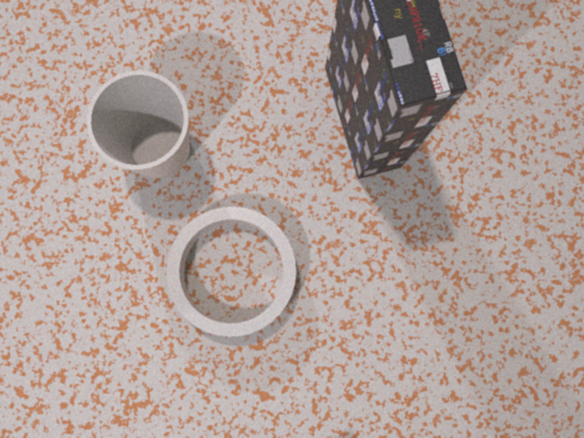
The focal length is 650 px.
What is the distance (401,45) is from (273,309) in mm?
219

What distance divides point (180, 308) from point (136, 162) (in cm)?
11.9

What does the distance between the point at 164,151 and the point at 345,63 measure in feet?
0.529

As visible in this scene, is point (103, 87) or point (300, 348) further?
point (300, 348)

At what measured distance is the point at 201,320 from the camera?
0.469 m

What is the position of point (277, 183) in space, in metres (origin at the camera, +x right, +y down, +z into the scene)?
(-0.011, -0.027, 0.508)

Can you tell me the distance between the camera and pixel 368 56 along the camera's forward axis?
0.364 m

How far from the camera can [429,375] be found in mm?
489

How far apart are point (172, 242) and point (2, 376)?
16.2 cm

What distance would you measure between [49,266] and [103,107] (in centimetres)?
13.6

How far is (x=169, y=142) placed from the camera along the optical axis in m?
0.507

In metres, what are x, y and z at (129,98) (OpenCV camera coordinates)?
(-0.116, -0.086, 0.464)

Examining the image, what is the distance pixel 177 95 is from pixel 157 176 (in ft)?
0.268

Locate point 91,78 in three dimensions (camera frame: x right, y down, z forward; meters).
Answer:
(-0.160, -0.112, 0.517)

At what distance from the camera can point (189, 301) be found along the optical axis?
18.55 inches

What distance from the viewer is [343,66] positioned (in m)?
0.442

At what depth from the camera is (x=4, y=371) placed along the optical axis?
0.485 meters

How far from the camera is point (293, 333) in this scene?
1.614 feet

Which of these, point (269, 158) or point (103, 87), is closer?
point (103, 87)

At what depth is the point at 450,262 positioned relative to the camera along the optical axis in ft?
1.645
